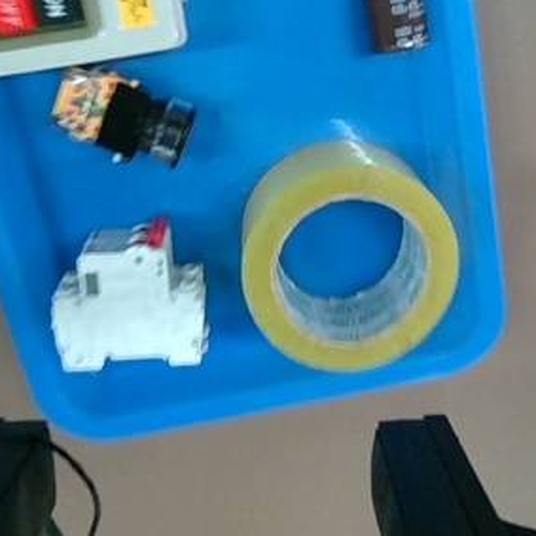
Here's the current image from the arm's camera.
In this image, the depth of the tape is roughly 0.390 m.
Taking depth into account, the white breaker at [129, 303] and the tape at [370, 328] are 0.127 m apart.
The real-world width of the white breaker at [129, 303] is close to 0.077 m.
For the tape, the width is 0.107 m.
